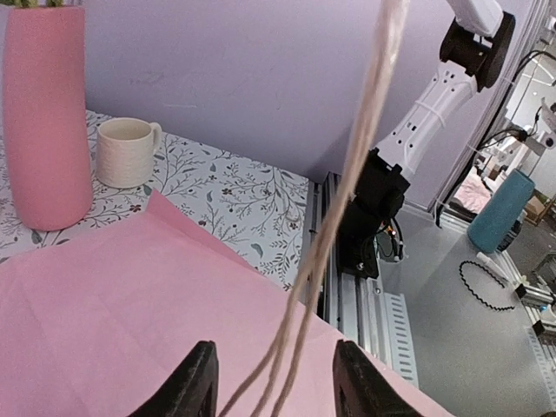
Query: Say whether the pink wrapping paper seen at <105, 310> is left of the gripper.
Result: Yep.
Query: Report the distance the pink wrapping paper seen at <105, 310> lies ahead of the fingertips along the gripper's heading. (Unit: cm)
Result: 12.8 centimeters ahead.
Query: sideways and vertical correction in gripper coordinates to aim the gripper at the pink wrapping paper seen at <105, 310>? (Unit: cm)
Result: Move the gripper 18.1 centimeters left and 12.8 centimeters down.
